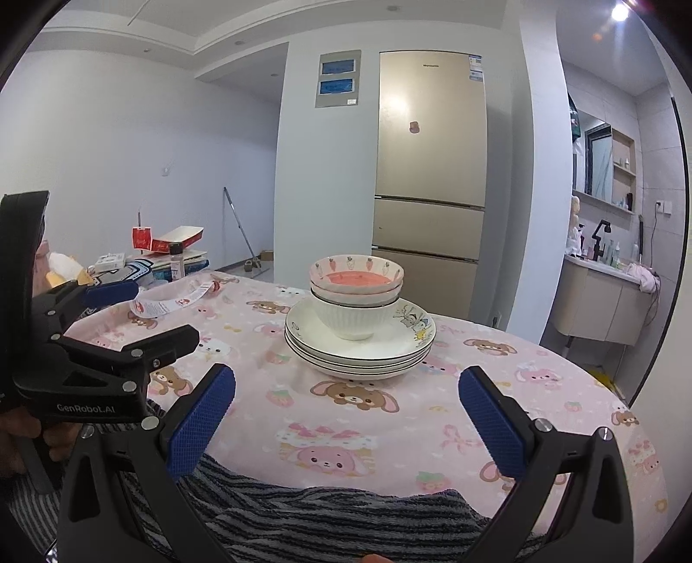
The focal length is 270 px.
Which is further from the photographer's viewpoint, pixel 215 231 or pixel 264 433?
pixel 215 231

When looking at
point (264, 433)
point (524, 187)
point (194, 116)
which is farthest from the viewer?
point (194, 116)

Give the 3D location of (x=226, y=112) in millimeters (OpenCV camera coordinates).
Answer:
(-1437, -2143, 2485)

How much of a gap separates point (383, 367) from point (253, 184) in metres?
3.644

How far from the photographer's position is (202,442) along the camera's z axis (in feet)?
0.237

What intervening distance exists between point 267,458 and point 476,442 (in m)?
0.199

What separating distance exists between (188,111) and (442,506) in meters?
3.256

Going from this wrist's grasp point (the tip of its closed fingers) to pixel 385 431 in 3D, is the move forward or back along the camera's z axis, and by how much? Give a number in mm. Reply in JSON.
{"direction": "forward", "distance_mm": 102}

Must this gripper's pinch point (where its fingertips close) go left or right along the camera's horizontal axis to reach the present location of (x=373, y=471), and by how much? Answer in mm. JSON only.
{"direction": "right", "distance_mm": 23}

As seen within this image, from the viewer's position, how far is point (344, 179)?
174.0 centimetres

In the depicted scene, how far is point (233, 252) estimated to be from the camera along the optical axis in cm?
326.8

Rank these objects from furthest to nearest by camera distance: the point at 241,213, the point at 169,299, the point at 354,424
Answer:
the point at 241,213 > the point at 169,299 > the point at 354,424

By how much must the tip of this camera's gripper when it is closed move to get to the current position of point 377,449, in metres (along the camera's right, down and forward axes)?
(0.028, 0.109, 0.080)

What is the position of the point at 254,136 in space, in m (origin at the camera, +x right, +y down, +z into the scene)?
(-1.232, -2.071, 3.035)

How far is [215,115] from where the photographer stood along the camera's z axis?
92.25 inches

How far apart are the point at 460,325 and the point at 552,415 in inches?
10.40

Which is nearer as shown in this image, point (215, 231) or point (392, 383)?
point (392, 383)

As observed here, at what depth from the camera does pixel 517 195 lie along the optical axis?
4.032 feet

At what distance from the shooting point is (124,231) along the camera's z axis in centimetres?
176.1

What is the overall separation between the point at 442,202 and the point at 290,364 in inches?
41.31

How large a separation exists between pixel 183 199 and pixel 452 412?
9.812 ft

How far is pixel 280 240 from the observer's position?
206.5cm

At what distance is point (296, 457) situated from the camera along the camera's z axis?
194mm

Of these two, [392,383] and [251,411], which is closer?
[251,411]

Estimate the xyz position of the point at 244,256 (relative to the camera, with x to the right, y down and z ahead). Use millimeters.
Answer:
(-1393, -453, 3482)

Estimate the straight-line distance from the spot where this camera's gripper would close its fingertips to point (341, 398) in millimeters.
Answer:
171

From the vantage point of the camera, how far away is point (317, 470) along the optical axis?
183mm
